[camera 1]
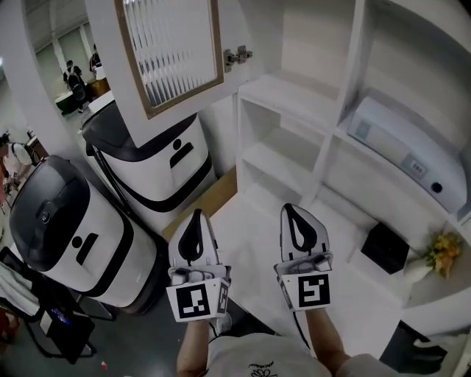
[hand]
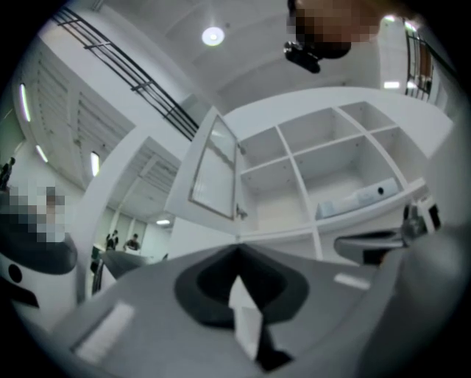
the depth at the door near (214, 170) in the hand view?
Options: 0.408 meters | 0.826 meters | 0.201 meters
0.408 meters
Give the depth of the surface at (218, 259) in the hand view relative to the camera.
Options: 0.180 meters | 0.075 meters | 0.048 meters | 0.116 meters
0.075 meters
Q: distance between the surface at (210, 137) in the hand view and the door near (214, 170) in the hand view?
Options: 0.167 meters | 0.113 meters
0.167 meters
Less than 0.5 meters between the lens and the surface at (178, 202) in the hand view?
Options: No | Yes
Yes
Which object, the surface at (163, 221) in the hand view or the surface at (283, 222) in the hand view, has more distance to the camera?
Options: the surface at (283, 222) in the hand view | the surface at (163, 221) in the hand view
the surface at (163, 221) in the hand view
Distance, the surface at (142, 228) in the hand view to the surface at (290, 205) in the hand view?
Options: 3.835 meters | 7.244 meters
7.244 meters
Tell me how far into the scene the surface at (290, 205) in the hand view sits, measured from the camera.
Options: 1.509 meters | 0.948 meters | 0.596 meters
0.596 meters
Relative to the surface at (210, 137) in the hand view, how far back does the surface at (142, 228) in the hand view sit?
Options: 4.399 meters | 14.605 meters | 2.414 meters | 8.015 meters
4.399 meters
